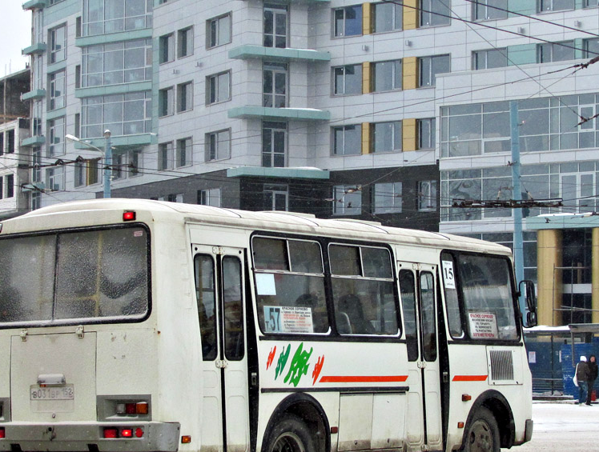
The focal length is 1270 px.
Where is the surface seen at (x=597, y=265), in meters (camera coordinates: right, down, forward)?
(12.73, 1.68, 54.78)

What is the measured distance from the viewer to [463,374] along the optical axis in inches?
548

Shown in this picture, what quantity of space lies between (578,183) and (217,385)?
45.3 metres

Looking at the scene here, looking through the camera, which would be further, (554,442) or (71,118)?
(71,118)

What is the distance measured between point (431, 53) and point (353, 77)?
4256 mm

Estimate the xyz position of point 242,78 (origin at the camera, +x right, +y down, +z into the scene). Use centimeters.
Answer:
(-278, -715, 6196)

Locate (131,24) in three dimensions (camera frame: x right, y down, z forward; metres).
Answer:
(-8.88, -10.68, 67.44)

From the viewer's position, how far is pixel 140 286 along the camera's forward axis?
1053cm

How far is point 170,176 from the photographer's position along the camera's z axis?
64.1 meters

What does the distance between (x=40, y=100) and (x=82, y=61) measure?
10284mm

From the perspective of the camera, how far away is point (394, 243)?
1327 cm

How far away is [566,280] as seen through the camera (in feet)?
185

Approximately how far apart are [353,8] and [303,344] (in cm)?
5321

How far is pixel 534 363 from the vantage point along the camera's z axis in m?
42.3

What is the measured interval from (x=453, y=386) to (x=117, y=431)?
15.2ft

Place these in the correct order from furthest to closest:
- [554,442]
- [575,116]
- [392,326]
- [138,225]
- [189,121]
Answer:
[189,121], [575,116], [554,442], [392,326], [138,225]

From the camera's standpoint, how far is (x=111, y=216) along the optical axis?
10846mm

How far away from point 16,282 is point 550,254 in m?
46.2

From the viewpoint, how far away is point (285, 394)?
1140 centimetres

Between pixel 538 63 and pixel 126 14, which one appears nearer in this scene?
pixel 538 63

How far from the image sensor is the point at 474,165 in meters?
56.6

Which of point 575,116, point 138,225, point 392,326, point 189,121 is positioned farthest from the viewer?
point 189,121

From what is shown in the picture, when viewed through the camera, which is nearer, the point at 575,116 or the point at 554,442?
the point at 554,442
